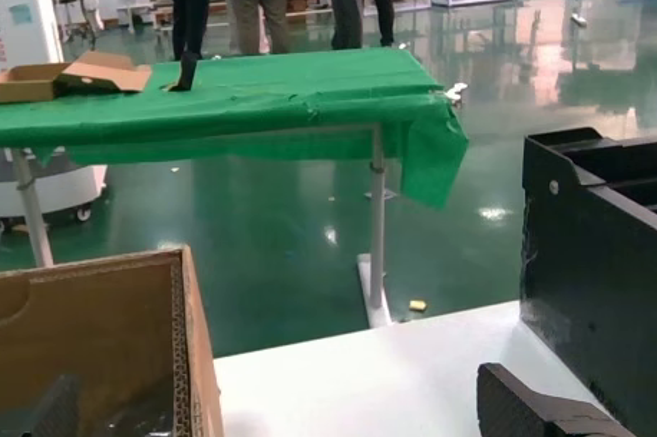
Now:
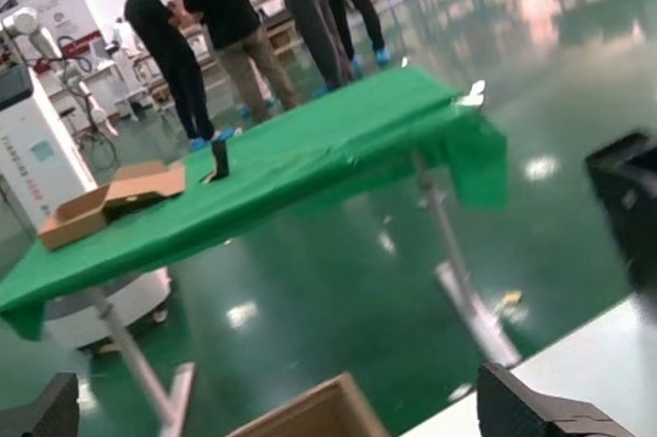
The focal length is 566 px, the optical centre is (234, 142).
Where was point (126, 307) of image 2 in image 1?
[52, 194]
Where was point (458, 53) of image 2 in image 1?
[460, 77]
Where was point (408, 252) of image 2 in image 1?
[338, 234]
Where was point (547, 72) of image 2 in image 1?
[534, 118]
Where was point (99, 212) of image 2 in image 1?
[50, 83]
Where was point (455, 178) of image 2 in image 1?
[405, 166]
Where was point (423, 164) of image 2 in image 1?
[382, 149]
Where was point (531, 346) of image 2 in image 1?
hidden
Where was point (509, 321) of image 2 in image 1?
hidden
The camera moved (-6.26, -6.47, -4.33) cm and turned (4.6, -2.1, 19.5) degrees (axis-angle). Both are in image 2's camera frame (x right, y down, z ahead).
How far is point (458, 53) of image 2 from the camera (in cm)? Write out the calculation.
Match in image 1: (460, 77)
Lens distortion: small
With the camera's turn undone = (460, 77) rotated by (-4.6, 2.1, -19.5) degrees = (454, 46)
Shift in y = 46 - 53 = -7 px, too small to triangulate
Depth: about 405.5 cm
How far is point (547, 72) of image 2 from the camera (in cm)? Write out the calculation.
Match in image 1: (534, 118)
Lens distortion: small
With the camera's turn undone = (534, 118) rotated by (-4.6, 2.1, -19.5) degrees = (540, 59)
Shift in y = 59 - 72 = -13 px
Pixels from centre = 59 - 142 = -83 px
Depth = (focal length * move down - pixels from centre * move ahead) / shift = (566 * (-6.47) - (-83) * (-4.33)) / (-13) = (-3662.02 - 359.39) / (-13) = -4021.41 / (-13) = 309.3 cm
